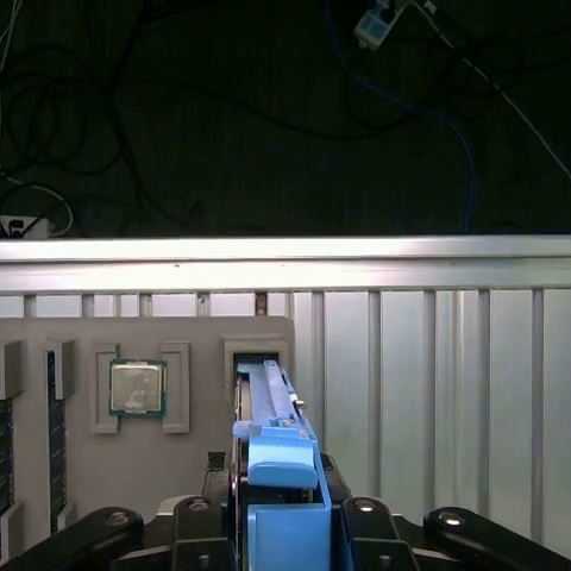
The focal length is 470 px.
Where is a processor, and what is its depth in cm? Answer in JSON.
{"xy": [137, 388], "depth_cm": 30.7}
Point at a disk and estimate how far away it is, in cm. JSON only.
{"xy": [265, 397], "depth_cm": 18.7}
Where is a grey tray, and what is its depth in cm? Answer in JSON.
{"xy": [139, 475], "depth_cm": 32.1}
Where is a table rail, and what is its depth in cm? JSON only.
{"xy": [246, 264], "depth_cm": 33.0}
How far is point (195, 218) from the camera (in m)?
1.16
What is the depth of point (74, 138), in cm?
115.0
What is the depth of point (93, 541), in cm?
9.6
